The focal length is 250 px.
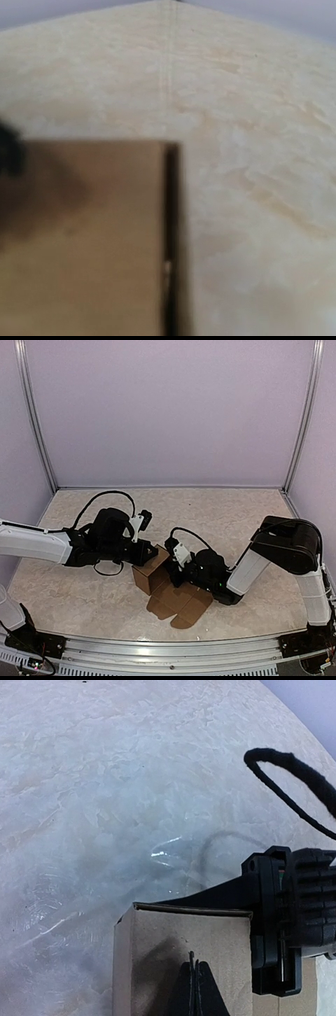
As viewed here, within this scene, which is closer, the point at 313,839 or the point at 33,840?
the point at 33,840

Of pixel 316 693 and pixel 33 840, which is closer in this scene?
pixel 33 840

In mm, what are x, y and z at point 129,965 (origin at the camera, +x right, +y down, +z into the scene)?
(-16, 48, 93)

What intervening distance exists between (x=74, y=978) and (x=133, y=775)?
20.1cm

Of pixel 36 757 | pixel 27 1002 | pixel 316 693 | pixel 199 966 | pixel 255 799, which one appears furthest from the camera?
pixel 316 693

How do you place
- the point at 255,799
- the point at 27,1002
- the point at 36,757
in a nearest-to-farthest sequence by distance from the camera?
the point at 27,1002 < the point at 36,757 < the point at 255,799

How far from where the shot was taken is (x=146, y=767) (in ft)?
0.87

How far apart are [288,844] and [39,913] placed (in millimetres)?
286

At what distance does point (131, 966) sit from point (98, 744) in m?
0.24

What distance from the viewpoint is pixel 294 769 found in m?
0.07

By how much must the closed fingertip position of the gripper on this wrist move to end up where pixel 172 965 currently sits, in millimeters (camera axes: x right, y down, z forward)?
(-9, -2, 2)

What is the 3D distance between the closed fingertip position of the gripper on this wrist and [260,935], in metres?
0.06

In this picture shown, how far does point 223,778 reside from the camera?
29.6cm

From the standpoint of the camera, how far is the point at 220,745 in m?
0.32

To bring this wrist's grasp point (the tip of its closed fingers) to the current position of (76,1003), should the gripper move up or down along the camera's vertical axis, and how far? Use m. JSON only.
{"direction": "down", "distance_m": 0.067}

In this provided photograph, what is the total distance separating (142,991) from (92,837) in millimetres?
153

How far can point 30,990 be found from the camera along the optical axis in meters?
0.15

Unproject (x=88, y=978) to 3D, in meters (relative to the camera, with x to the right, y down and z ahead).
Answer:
(-0.063, 0.099, 0.167)

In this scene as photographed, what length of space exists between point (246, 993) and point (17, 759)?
28.1 cm

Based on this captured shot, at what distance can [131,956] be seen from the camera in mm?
94

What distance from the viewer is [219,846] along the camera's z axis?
253 millimetres

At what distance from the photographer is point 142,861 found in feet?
0.72

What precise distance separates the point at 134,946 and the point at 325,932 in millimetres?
74

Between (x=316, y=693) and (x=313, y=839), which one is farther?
(x=316, y=693)

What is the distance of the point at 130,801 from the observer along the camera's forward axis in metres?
0.24

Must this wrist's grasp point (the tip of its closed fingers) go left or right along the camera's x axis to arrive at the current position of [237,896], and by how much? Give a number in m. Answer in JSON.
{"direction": "right", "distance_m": 0.032}

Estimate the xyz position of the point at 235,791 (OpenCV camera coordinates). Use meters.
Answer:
(0.083, -0.071, 0.295)
